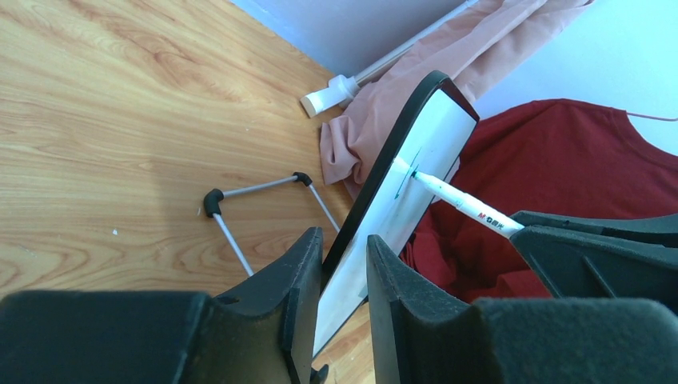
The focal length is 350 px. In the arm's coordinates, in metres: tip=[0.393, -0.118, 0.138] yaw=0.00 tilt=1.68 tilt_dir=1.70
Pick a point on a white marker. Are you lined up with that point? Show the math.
White marker: pixel (469, 206)
Going straight down, the gripper lands at: (343, 238)
Offset right in the picture ≈ 0.049 m
Offset up in the picture ≈ 0.034 m
Picture right, in the arm's axes = (cos(yaw), sin(yaw)) = (cos(0.00), sin(0.00)) = (1.000, 0.000)
Picture up, in the arm's axes = (-sin(yaw), cos(yaw)) = (0.000, 1.000)
Move = offset right · picture right + offset up · picture up = 0.049 · (1.000, 0.000) + 0.034 · (0.000, 1.000) = (0.049, 0.034) m
Target = tip + move = (0.393, -0.118) + (0.049, 0.034) = (0.442, -0.084) m
Length of the move = √(0.049² + 0.034²) = 0.060 m
Lined up (within 0.02 m)? 0.060 ≥ 0.02, so no
